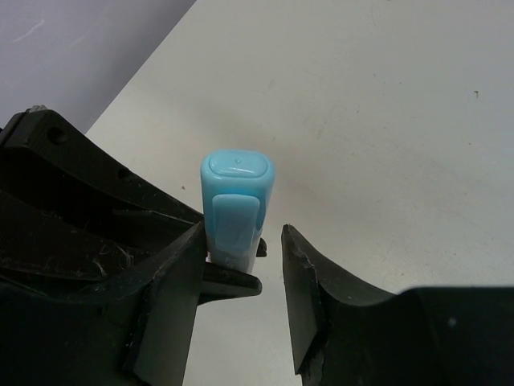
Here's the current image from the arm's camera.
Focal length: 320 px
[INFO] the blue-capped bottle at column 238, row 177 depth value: 10.2 centimeters.
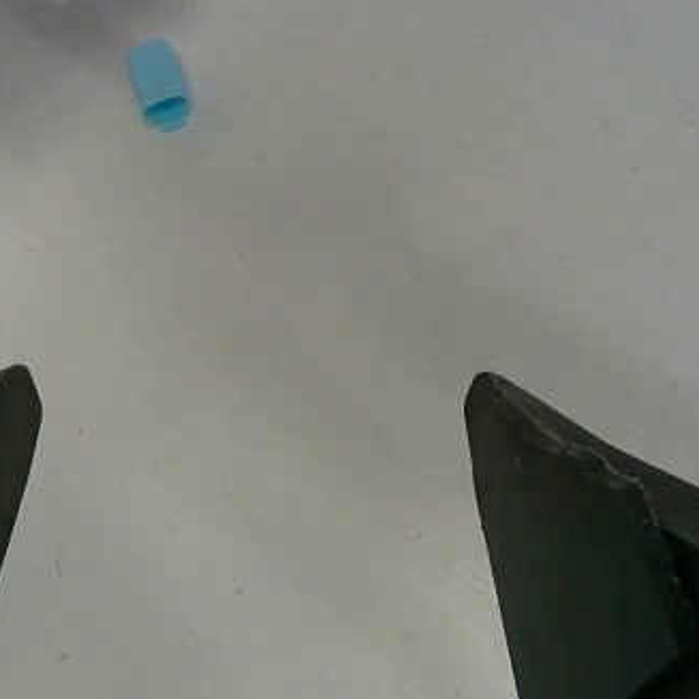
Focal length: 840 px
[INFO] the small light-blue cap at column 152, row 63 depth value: 41.0 centimeters.
